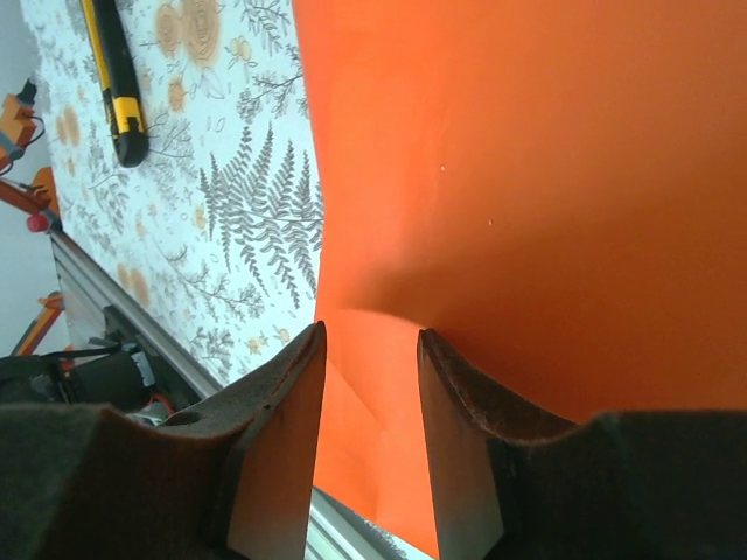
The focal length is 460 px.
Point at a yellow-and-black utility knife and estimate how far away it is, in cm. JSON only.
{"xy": [118, 78], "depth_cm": 32.5}
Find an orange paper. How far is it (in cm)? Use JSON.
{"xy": [532, 162], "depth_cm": 12.6}
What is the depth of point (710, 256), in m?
0.106
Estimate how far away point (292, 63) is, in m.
0.217
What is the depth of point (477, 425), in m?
0.071
